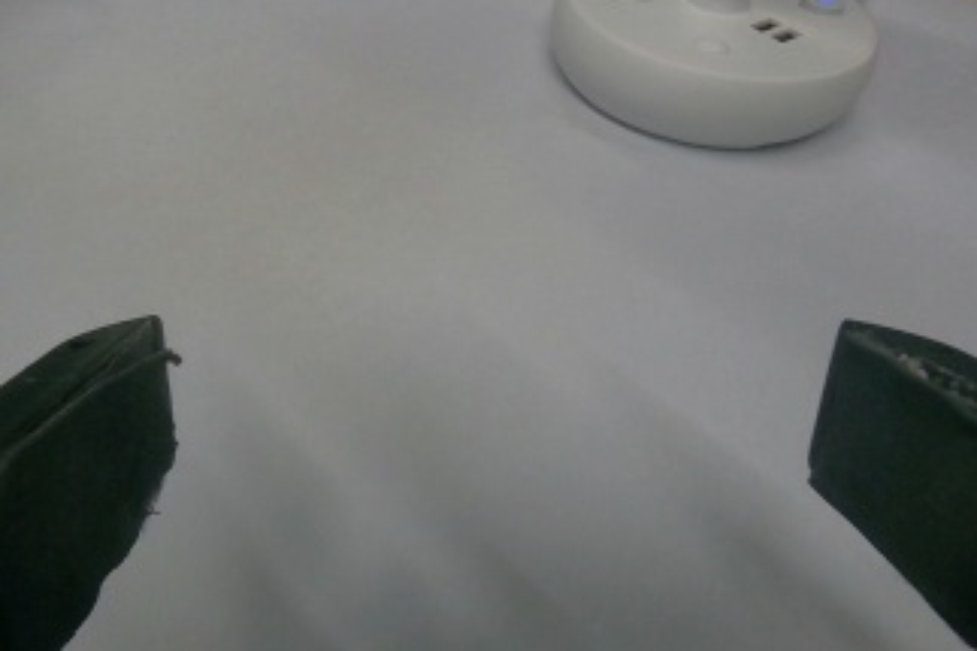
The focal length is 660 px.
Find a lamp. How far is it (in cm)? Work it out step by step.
Position in the image: (715, 43)
Opposite edges: (555, 45), (875, 45)
Size in pixels = 875 - 555 = 320 px
True size ≈ 11.1 cm
Depth = focal length · true size / size in pixels = 660 · 11.1 / 320 = 22.9 cm
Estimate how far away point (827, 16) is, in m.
0.242
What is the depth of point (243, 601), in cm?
12.9
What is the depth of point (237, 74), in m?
0.255
